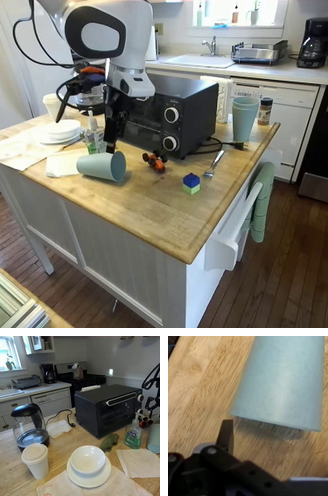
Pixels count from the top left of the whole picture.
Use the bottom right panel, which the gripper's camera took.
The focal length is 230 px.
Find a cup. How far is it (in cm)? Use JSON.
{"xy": [283, 364], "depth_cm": 19.2}
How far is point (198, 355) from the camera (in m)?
0.261
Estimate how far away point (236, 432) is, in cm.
26.8
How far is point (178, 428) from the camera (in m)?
0.267
